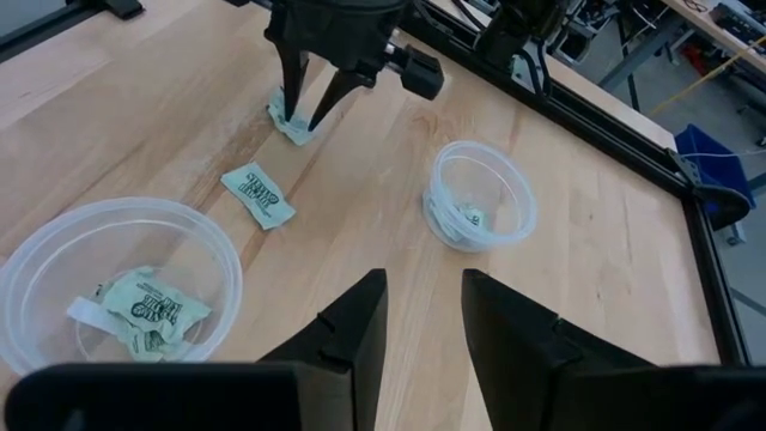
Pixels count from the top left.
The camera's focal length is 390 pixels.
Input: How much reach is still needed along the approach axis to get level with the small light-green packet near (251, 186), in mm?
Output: 202 mm
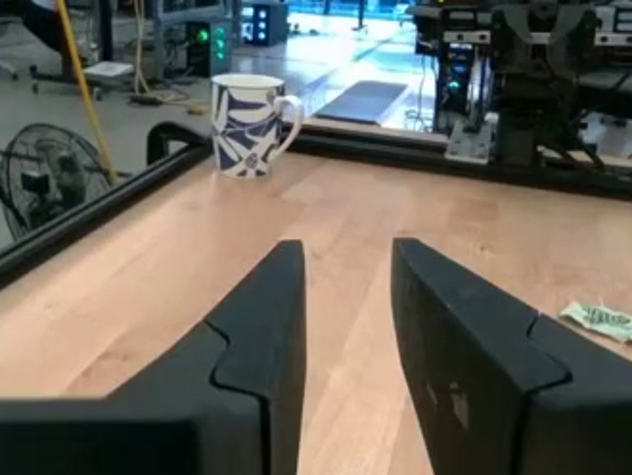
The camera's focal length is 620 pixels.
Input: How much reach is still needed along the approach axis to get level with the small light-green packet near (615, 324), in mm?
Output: 271 mm
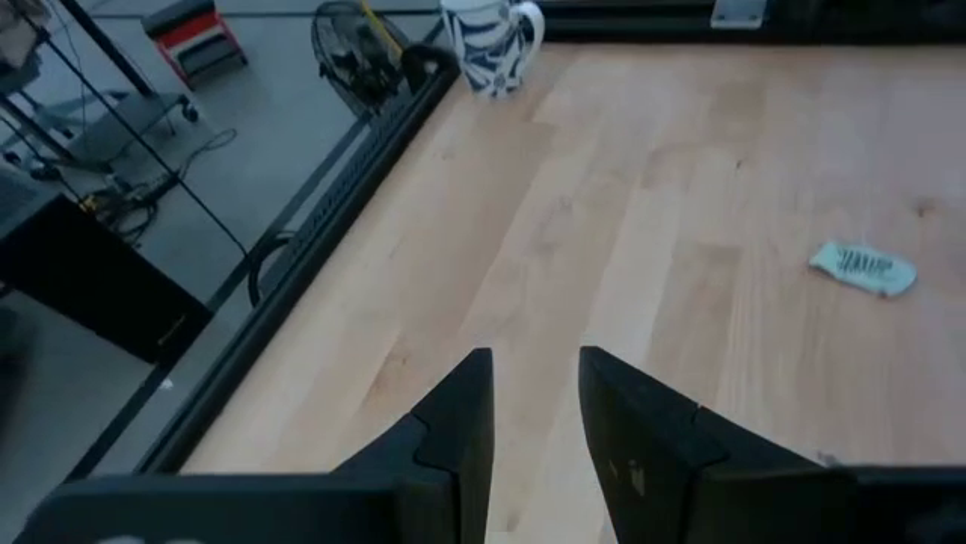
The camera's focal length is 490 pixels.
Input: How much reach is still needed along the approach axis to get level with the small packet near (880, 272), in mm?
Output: 215 mm
